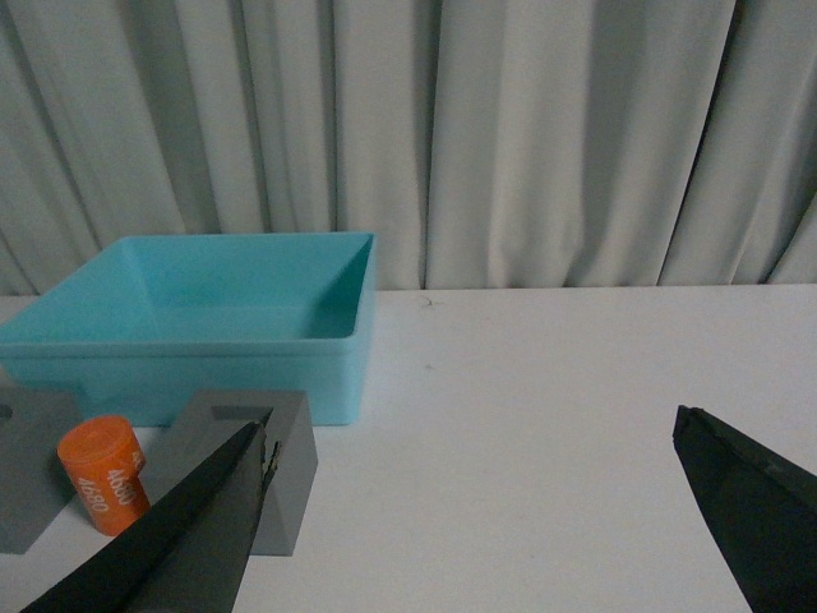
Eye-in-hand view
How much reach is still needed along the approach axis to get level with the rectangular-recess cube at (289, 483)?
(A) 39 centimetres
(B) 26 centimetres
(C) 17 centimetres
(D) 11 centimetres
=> C
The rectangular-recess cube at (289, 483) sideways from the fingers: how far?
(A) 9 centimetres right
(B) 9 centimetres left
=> B
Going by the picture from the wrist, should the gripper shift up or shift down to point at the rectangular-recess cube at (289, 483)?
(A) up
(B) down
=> B
